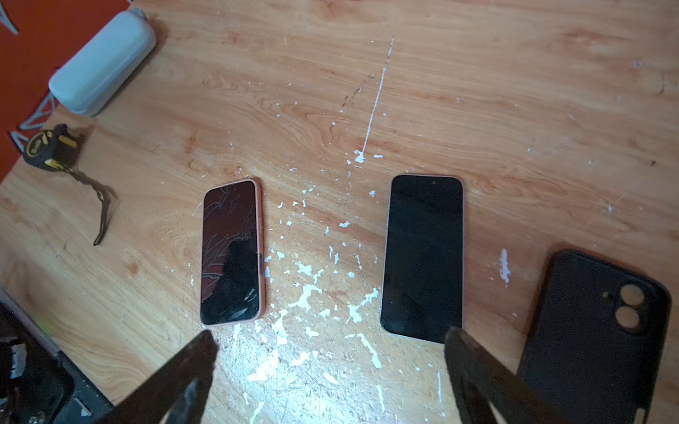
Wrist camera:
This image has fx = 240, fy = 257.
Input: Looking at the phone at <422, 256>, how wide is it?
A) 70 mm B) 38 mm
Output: A
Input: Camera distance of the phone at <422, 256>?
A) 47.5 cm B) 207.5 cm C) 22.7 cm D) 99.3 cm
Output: C
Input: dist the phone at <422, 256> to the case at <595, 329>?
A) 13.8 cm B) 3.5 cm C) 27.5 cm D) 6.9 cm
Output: A
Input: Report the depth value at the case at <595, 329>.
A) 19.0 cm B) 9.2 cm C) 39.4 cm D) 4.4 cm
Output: A
